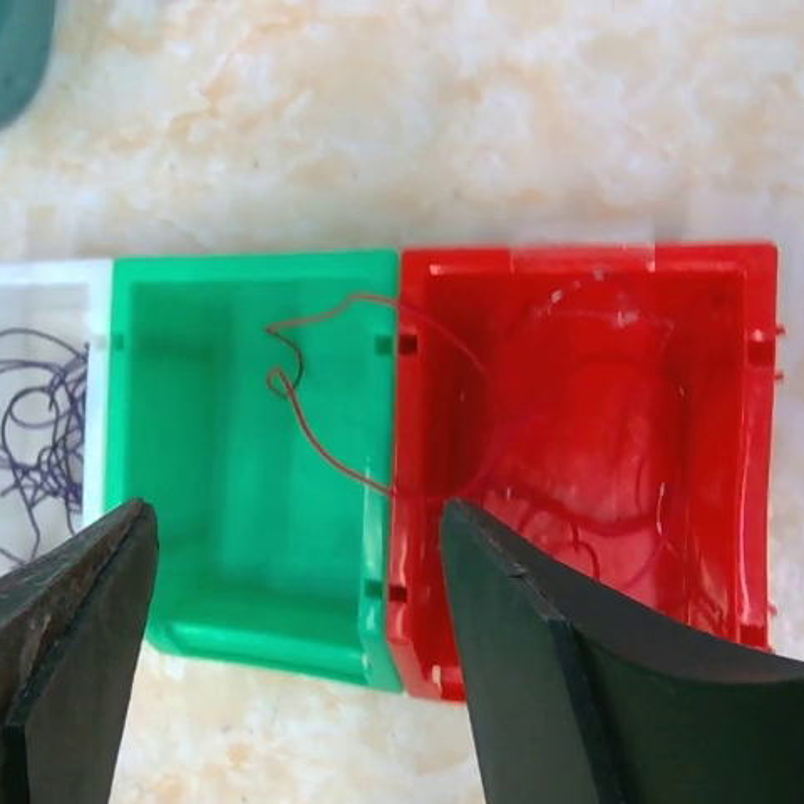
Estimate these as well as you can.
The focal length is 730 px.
the red bin near (757, 436) camera depth ... 0.224 meters
the red bin near (757, 436) lateral displacement ... right 0.141 meters
